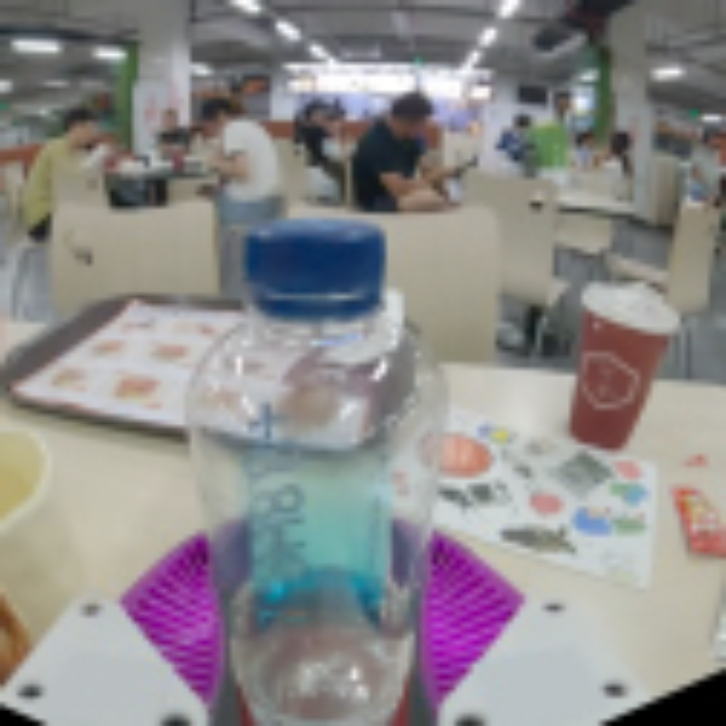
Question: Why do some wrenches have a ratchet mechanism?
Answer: A ratchet lets you keep turning a fastener in one direction without lifting the wrench off and repositioning it.

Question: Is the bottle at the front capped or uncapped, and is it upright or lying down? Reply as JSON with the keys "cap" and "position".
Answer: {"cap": "on", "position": "upright"}

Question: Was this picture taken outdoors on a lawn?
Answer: No, it's indoors.

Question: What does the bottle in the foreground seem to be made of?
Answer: Clear plastic

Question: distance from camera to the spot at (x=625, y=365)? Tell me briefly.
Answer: Its depth is about 35.8 cm.

